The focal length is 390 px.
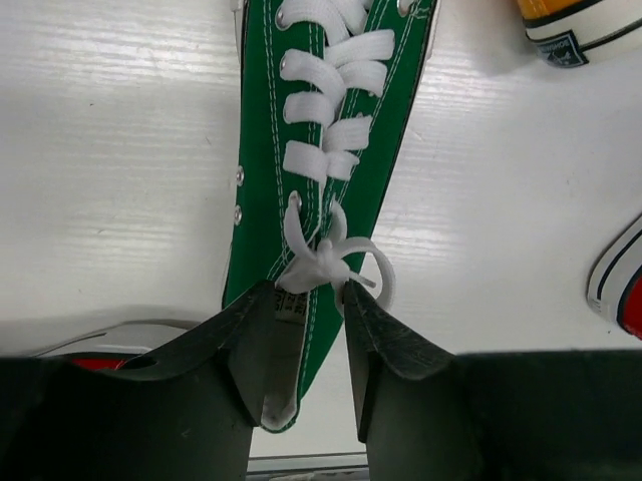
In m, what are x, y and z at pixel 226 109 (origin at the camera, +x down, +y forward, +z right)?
(-0.068, 0.196, -0.049)

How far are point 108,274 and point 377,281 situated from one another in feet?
0.503

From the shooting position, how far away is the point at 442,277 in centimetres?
24.7

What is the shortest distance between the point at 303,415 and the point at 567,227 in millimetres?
213

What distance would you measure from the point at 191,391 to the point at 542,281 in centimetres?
25.8

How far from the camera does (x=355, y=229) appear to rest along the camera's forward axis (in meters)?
0.170

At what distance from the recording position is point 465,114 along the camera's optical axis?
8.48 inches

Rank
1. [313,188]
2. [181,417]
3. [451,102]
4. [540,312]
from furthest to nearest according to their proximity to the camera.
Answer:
[540,312], [451,102], [313,188], [181,417]

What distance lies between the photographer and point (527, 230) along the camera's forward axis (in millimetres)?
246

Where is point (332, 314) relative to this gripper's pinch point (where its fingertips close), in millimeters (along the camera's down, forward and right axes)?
(13, 18, 10)

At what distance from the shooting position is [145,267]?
0.707 feet

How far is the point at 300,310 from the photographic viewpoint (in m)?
0.159

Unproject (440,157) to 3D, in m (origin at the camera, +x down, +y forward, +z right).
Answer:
(-0.050, 0.221, 0.066)

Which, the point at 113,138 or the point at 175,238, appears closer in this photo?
the point at 113,138

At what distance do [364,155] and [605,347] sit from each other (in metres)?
0.257

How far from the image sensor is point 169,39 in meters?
0.182

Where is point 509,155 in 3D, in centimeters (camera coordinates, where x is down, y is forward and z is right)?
(-5.3, 22.7, 10.8)

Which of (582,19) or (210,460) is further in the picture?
(582,19)

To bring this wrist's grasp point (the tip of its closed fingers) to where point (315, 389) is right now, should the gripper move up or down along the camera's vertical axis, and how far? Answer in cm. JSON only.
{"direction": "down", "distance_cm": 7.9}

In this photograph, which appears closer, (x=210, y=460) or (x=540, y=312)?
(x=210, y=460)

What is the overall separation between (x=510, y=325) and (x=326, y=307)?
166 millimetres

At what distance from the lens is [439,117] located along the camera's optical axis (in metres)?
0.214

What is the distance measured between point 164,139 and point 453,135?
155 mm

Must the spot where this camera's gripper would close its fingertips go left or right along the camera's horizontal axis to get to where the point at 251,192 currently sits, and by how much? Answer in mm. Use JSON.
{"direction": "left", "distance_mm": 23}

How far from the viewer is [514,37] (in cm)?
20.6

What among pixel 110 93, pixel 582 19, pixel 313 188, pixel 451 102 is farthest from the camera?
pixel 451 102

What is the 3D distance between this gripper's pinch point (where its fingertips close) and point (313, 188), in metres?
0.038
